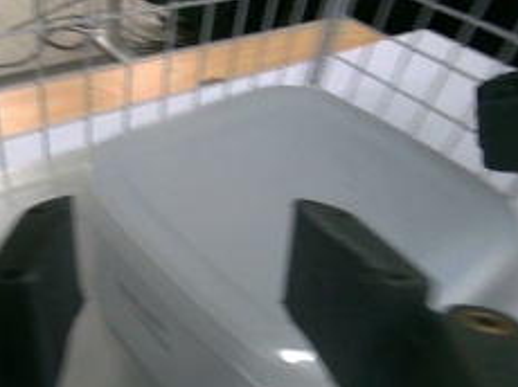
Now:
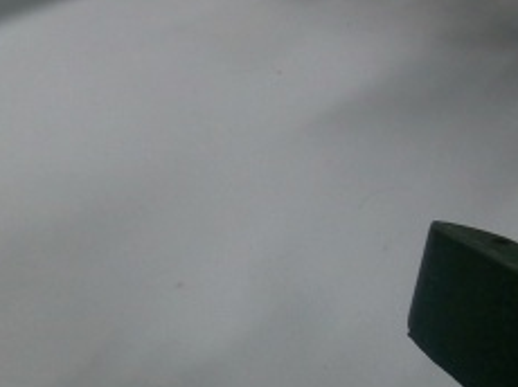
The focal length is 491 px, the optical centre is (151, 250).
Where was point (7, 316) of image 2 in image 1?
out of view
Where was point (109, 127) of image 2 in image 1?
out of view
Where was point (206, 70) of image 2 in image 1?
out of view
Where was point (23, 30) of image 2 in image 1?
out of view
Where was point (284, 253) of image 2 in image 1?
out of view
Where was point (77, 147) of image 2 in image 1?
out of view
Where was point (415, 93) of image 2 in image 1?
out of view
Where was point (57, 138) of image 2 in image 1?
out of view
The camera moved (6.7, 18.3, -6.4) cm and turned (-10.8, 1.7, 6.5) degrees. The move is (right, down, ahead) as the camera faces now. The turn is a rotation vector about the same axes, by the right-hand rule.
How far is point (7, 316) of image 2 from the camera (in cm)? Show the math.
In image 1: out of view, so can't triangulate
Depth ≈ 14.1 cm
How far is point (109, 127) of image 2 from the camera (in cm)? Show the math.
In image 1: out of view, so can't triangulate
Depth ≈ 18.7 cm
